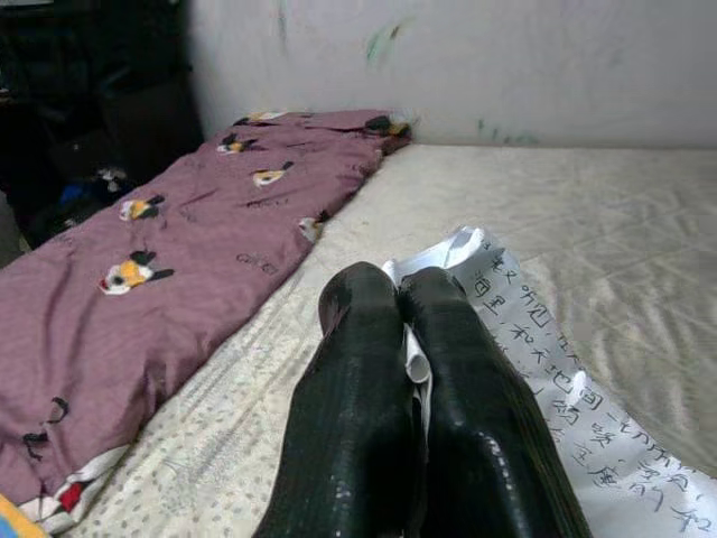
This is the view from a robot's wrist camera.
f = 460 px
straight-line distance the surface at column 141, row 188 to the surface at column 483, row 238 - 127.4cm
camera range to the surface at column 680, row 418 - 49.4cm
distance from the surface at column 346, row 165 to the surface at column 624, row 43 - 69.9cm
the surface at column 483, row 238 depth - 10.6cm
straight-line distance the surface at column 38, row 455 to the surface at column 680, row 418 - 71.4cm
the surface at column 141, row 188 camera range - 121.0cm
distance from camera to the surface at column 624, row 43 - 104.6cm
